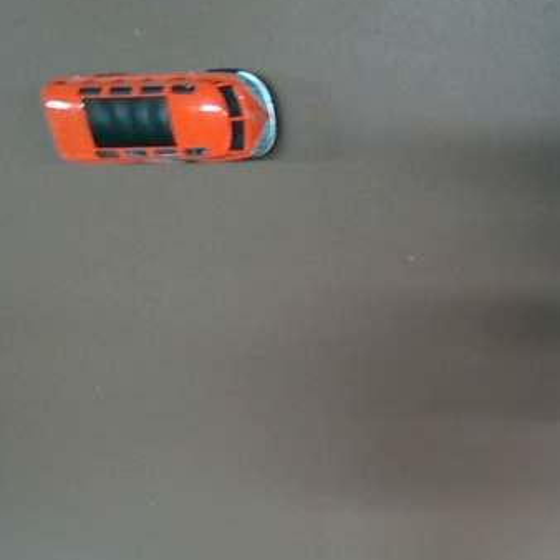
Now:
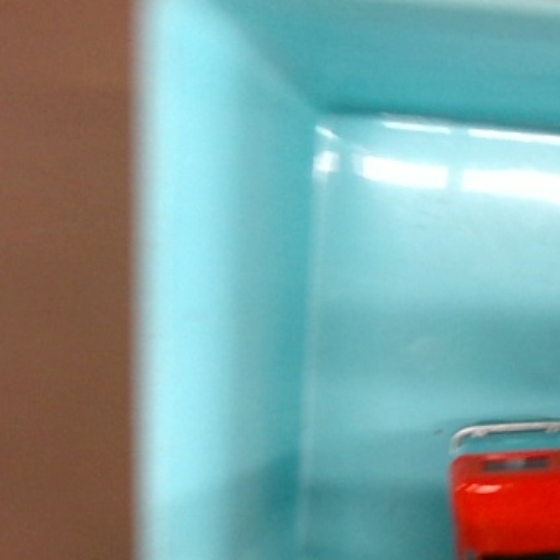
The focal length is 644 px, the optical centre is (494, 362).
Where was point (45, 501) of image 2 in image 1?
[524, 215]
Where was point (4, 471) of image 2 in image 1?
[497, 198]
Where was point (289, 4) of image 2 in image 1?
out of view
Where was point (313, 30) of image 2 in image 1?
out of view
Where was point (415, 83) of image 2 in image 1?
out of view
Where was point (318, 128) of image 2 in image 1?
out of view
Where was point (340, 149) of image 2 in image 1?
out of view
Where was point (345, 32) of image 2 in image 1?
out of view
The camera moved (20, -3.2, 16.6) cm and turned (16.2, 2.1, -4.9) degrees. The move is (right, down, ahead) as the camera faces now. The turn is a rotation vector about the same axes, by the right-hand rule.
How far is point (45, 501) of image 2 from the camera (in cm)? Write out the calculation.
Match in image 1: (524, 215)
Lens distortion: too large to triangulate
Depth ≈ 27.3 cm
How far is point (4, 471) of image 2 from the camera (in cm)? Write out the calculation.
Match in image 1: (497, 198)
Lens distortion: too large to triangulate
Depth ≈ 27.2 cm
